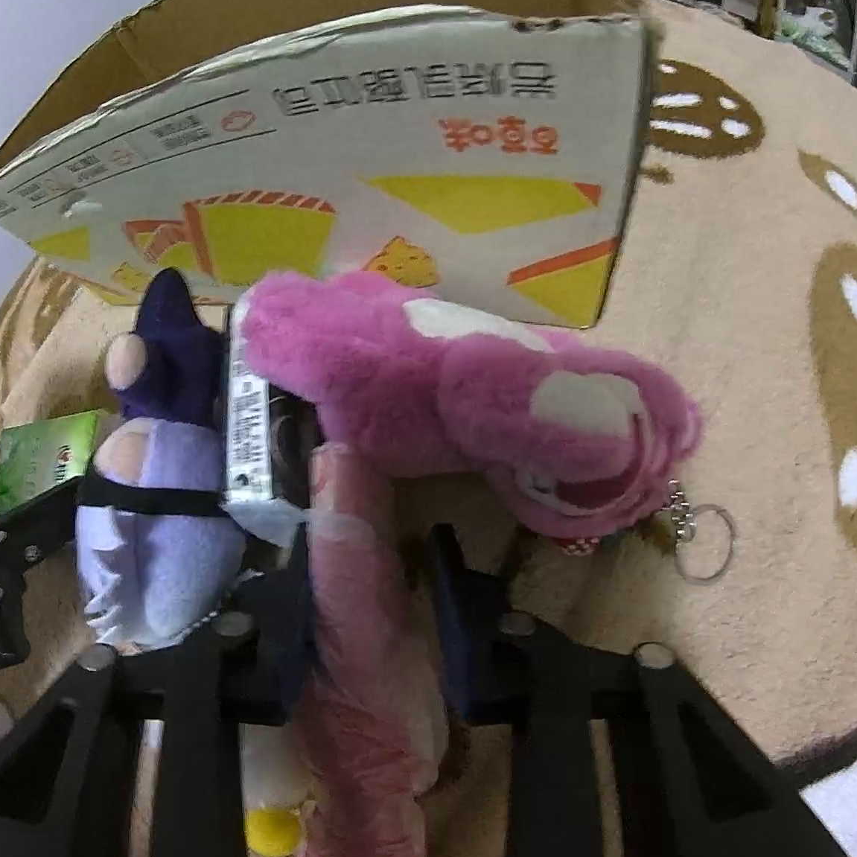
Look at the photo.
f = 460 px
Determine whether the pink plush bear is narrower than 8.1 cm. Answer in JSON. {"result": true}
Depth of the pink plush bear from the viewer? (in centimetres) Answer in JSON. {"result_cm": 7.5}
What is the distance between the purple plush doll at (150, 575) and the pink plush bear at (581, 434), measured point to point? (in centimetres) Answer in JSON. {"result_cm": 9.8}
